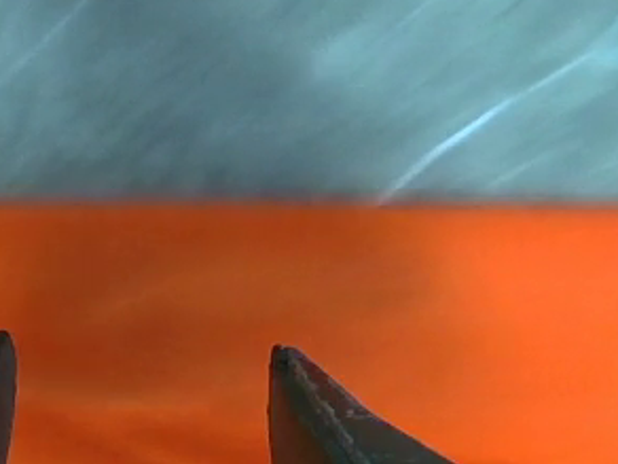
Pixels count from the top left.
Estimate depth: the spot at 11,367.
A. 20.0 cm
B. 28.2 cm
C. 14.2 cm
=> C. 14.2 cm
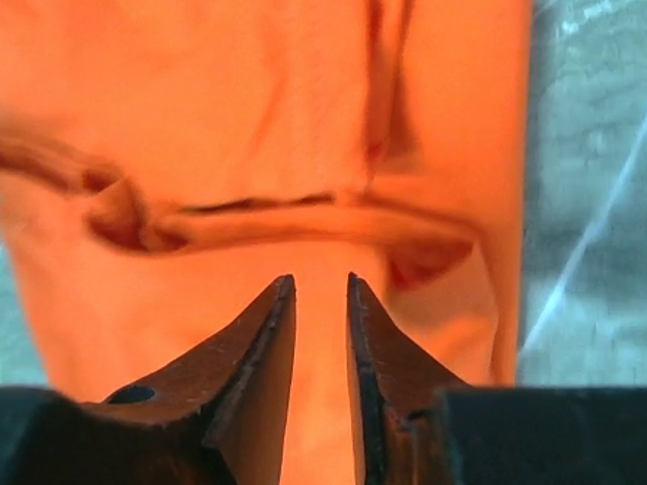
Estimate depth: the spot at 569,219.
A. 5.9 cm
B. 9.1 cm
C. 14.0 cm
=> C. 14.0 cm
